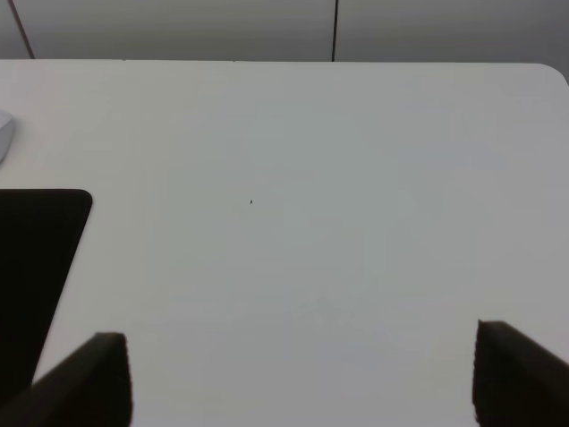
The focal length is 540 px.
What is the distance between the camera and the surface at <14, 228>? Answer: 19.4 in.
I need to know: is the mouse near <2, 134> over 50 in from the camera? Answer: Nope.
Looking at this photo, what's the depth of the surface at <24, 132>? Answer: 22.8 in.
